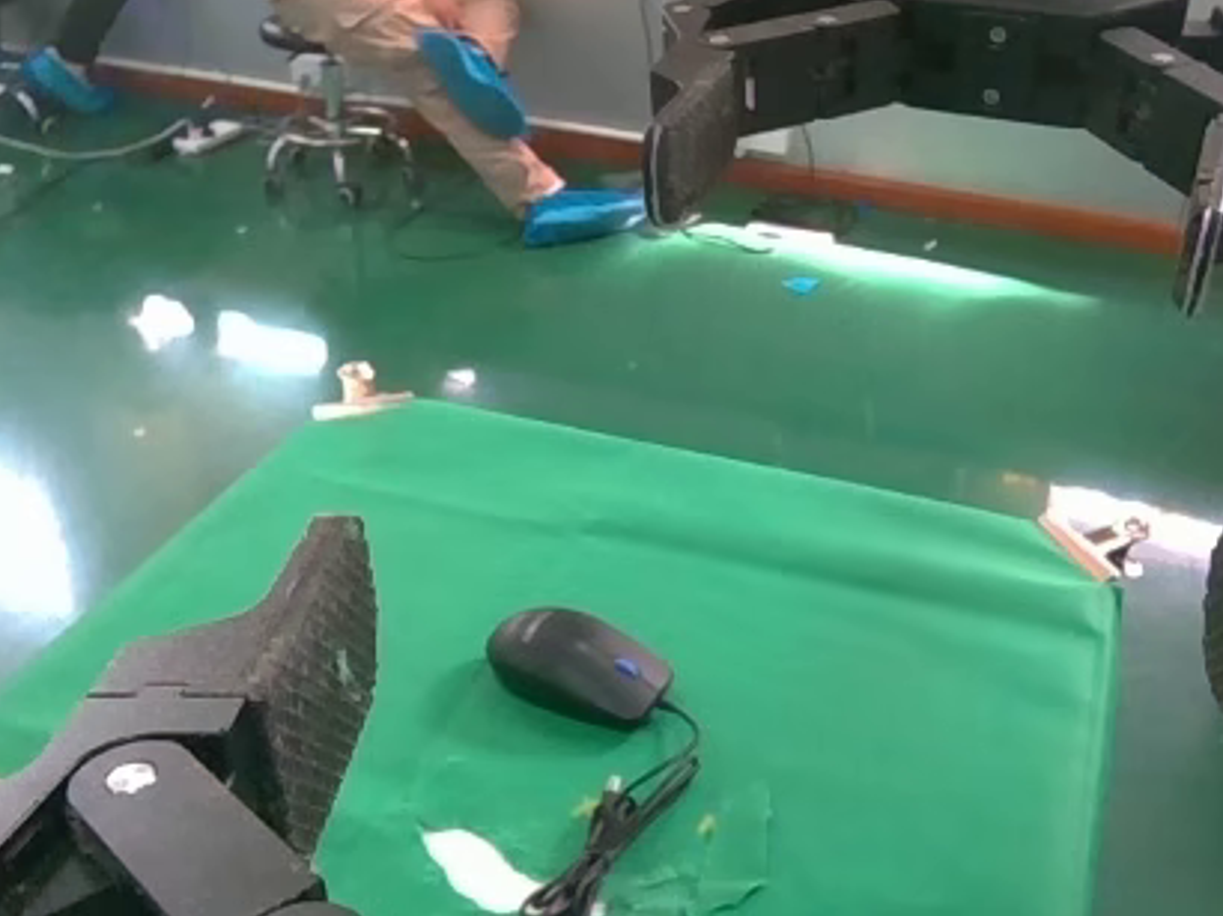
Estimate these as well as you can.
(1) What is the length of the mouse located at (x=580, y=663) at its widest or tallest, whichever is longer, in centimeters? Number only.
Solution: 10.4
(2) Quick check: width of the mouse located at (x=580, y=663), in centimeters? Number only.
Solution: 5.8
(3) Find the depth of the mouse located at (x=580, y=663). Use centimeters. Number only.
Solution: 71.8
